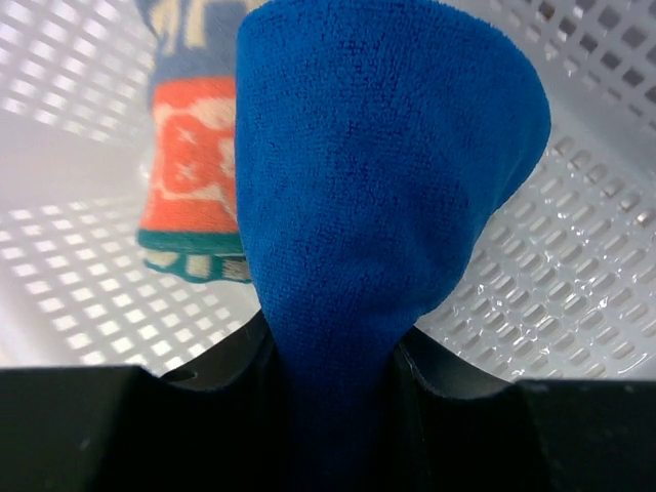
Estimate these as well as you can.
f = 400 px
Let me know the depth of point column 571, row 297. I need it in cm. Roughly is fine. around 19 cm
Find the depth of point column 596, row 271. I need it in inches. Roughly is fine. around 7 in
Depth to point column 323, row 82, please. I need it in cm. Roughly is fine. around 8 cm
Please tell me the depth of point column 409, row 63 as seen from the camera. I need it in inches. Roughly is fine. around 3 in
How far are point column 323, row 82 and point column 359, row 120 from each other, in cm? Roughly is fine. around 1 cm
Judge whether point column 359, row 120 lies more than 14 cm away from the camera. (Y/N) N
